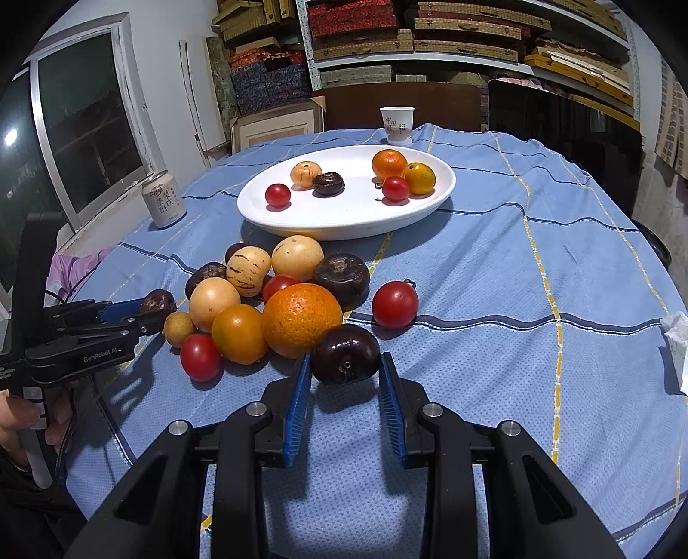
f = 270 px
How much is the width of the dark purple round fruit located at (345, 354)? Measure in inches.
1.2

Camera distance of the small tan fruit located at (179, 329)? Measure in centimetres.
16.7

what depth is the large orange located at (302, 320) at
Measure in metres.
0.134

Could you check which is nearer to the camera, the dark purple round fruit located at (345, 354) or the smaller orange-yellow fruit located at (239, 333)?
dark purple round fruit

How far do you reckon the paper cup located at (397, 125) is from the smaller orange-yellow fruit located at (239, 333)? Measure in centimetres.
51.3

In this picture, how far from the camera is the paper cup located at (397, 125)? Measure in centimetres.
45.8

